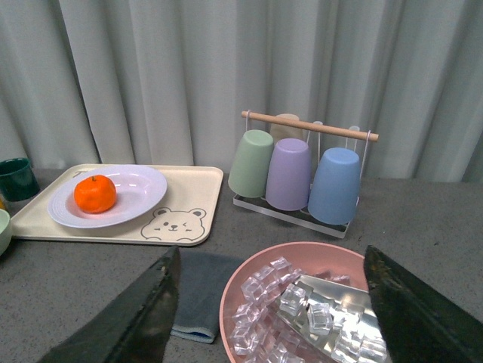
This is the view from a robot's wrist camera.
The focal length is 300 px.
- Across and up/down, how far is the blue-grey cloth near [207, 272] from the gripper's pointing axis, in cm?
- The gripper should go 6.1 centimeters to the left and 26.7 centimeters down.
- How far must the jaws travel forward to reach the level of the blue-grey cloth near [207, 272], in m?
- Still 0.246 meters.
